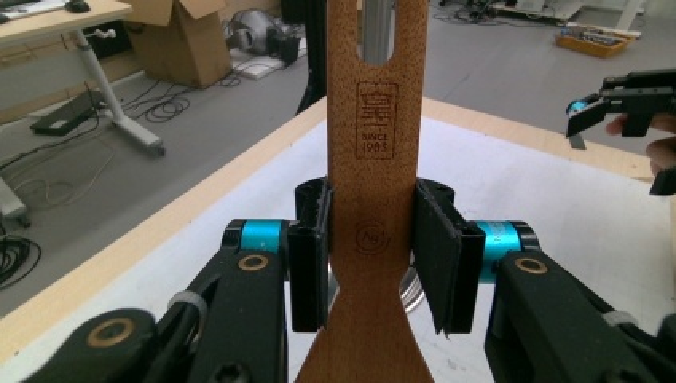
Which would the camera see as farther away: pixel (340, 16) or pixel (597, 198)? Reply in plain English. Looks like pixel (597, 198).
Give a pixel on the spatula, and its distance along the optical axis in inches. (372, 198), 3.8 inches
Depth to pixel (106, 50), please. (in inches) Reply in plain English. I'd say 85.8 inches.
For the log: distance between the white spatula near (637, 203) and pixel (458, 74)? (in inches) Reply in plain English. I don't see any white spatula in this image.
